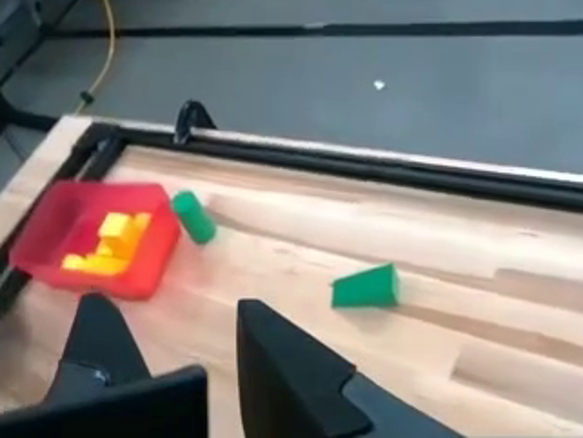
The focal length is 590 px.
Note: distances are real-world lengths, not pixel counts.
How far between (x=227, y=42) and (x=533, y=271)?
2.138 meters

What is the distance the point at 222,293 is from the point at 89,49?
8.486 feet

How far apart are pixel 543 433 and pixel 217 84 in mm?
2026

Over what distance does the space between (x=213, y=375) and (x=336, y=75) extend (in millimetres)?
1701

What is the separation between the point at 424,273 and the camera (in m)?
0.573

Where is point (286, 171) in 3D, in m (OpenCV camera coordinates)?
(-0.009, -0.056, 0.708)

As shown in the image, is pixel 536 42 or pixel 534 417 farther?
pixel 536 42

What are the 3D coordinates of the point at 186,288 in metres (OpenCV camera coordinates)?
(-0.117, 0.076, 0.643)

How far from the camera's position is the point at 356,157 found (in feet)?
2.201

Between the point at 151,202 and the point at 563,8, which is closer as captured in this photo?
the point at 151,202

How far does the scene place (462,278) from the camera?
0.559 metres

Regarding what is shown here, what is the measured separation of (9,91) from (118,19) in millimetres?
680

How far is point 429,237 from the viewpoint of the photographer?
1.954 feet

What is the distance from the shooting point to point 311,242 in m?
0.632

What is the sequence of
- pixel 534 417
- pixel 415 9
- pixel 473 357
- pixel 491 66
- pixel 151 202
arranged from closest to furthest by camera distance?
pixel 534 417
pixel 473 357
pixel 151 202
pixel 491 66
pixel 415 9

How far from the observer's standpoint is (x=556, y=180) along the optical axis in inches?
22.78

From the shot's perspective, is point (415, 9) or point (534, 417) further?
point (415, 9)

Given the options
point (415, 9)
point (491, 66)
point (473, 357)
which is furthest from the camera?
point (415, 9)

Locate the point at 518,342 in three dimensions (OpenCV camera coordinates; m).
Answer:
(0.178, 0.099, 0.511)

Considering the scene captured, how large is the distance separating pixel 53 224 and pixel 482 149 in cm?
132.4

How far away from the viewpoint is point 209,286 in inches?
25.03

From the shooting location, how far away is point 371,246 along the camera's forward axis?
608 millimetres

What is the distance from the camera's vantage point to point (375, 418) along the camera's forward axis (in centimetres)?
7.0
